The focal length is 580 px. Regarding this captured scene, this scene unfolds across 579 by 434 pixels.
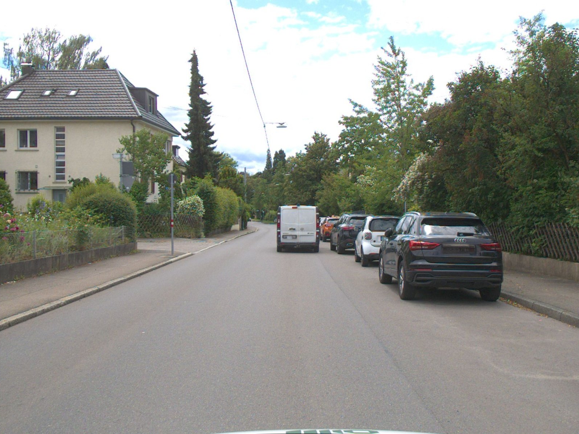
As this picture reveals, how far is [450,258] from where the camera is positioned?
10.1 meters

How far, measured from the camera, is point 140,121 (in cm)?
3906

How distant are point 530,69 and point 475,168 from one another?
3.42 m

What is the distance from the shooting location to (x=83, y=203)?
2268 centimetres

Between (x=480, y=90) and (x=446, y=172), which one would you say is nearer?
(x=480, y=90)

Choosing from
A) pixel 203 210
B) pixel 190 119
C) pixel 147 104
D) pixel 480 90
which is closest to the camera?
pixel 480 90

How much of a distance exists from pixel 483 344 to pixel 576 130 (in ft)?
29.4

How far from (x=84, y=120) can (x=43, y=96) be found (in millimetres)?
4798

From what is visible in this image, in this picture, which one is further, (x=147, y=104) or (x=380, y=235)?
(x=147, y=104)

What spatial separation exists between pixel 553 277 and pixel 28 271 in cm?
1166

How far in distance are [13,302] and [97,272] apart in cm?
512

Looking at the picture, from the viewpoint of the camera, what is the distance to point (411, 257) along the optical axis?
1044cm

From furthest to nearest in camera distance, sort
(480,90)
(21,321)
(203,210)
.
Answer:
(203,210) → (480,90) → (21,321)

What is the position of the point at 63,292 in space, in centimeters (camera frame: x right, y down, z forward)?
(-426, 135, 1109)

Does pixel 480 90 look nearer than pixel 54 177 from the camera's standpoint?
Yes

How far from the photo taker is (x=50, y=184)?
3930 cm

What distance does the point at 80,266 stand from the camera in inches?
634

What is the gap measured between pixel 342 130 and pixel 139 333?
56.8 meters

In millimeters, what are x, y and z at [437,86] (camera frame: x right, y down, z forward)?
(8214, -6873, 32172)

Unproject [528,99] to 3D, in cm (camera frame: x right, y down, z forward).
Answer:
(530, -250, 1286)

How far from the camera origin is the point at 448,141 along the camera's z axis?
62.4 feet

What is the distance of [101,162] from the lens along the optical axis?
39.0 metres

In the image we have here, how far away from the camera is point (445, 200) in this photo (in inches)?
846
